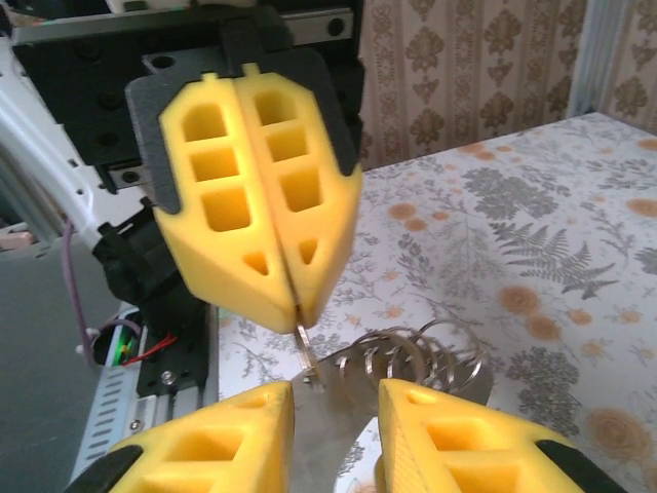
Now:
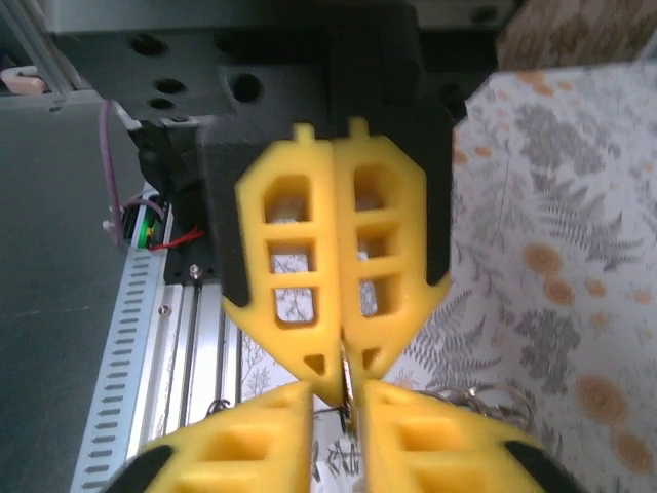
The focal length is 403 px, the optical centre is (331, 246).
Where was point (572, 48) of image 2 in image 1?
[504, 120]
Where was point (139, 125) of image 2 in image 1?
[99, 237]
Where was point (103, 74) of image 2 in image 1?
moved
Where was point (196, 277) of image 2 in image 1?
[170, 384]
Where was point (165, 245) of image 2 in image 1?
[139, 358]
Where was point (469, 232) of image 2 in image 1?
[441, 289]
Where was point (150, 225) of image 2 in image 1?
[125, 342]
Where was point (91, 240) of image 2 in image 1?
[66, 368]
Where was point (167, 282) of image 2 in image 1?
[141, 395]
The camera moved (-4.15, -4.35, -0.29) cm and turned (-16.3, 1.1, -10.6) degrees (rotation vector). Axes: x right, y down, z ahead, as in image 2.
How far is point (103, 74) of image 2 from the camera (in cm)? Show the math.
In image 1: it moved, so can't triangulate
Estimated depth ≈ 8.3 cm
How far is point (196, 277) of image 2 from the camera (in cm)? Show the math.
In image 1: (170, 384)
Lens distortion: small
Corrected for the turn = (170, 384) rotated by (16.3, -1.1, 10.6) degrees = (157, 235)
Disparity in y = 235 - 277 = -42 px
Pixels from centre = 235 - 246 = -11 px
Depth = (focal length · move down - pixels from centre · move ahead) / disparity = (403 · (-4.35) - (-11) · (-0.29)) / (-42) = (-1753.05 - 3.19) / (-42) = -1756.24 / (-42) = 41.8 cm
